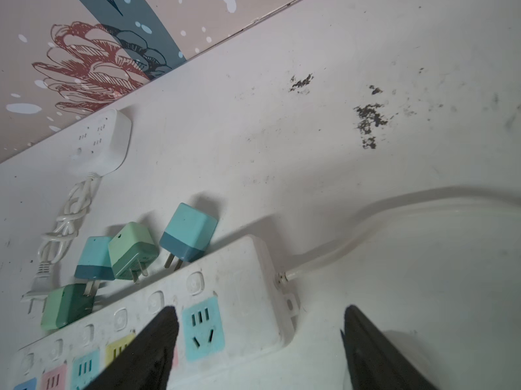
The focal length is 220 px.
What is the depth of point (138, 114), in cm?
36.8
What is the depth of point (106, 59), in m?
0.40
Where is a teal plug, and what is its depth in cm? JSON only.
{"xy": [93, 269], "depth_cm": 24.2}
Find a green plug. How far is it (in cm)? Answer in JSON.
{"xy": [133, 250], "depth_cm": 22.9}
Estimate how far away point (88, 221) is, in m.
0.32
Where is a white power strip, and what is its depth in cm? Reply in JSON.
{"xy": [235, 311], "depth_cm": 16.3}
